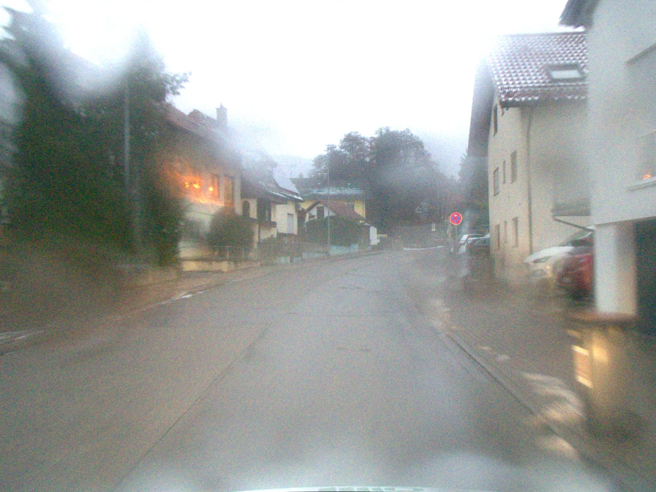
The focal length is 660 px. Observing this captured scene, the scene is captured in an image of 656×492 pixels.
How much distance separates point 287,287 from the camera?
22.0 m

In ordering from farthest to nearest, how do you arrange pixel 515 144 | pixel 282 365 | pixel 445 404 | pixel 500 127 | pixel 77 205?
pixel 500 127, pixel 515 144, pixel 77 205, pixel 282 365, pixel 445 404

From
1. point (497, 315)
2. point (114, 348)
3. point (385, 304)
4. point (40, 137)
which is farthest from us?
point (40, 137)

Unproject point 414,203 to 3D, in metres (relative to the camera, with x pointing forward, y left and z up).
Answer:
(34.20, -4.49, 2.07)

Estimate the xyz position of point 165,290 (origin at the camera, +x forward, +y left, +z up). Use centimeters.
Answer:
(1884, 459, -120)

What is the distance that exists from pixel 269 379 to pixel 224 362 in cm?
130

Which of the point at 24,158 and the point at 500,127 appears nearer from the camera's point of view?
the point at 24,158

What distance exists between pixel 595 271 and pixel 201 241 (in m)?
23.1

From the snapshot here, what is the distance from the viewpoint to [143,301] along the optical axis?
1645 cm

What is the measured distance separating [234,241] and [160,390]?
85.6ft

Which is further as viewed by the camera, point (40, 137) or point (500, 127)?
point (500, 127)

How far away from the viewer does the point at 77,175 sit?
1994 cm

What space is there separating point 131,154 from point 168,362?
1452cm

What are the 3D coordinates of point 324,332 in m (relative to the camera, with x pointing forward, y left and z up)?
(11.47, 0.07, -1.42)

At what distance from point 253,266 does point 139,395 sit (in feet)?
90.4

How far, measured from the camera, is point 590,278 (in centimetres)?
1461

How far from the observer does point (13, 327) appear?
1181 centimetres

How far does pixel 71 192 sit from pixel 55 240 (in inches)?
54.2

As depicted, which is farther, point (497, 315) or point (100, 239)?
point (100, 239)

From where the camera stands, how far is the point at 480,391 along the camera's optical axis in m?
7.20

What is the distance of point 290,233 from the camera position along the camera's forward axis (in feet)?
165

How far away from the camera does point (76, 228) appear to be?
64.1 ft

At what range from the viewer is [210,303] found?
1701cm
